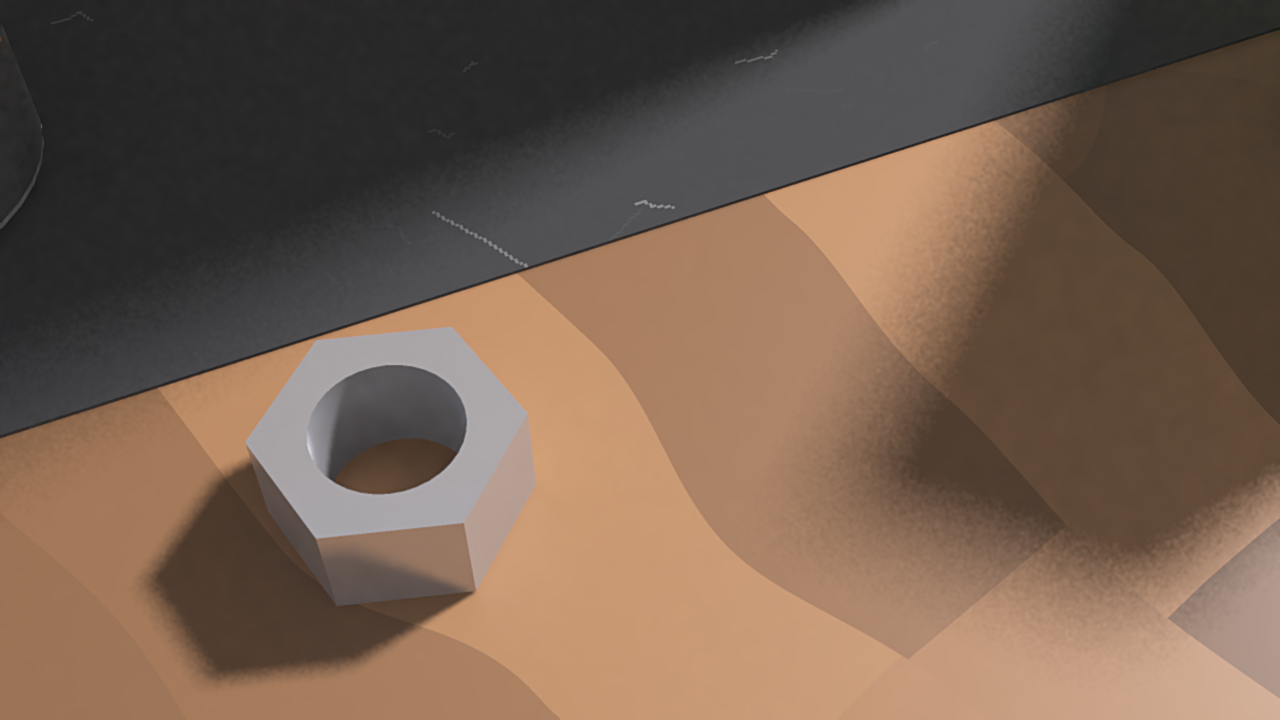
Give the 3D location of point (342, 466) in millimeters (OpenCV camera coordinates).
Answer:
(-42, 15, 242)

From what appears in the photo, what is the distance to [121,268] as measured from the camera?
0.266 metres

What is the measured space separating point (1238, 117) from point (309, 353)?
156 mm

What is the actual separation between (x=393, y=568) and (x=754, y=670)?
0.048 m

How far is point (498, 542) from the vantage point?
232 mm

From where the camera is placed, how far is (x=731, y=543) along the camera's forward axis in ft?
0.768

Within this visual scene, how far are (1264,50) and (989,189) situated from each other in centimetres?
6.0

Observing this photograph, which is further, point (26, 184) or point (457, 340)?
point (26, 184)

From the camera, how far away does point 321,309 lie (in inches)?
10.24

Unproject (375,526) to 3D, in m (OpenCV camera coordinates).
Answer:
(-0.033, 0.021, 0.217)

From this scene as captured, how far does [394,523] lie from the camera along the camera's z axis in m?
0.217

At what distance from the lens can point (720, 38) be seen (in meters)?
0.296

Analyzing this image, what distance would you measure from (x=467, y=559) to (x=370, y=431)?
0.029 m

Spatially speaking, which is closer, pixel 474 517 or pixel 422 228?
pixel 474 517

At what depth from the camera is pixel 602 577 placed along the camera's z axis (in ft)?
0.759

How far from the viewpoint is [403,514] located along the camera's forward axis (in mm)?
218

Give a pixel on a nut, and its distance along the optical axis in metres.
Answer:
(373, 410), 0.239 metres

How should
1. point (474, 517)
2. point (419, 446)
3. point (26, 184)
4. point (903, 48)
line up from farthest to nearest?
point (903, 48) → point (26, 184) → point (419, 446) → point (474, 517)
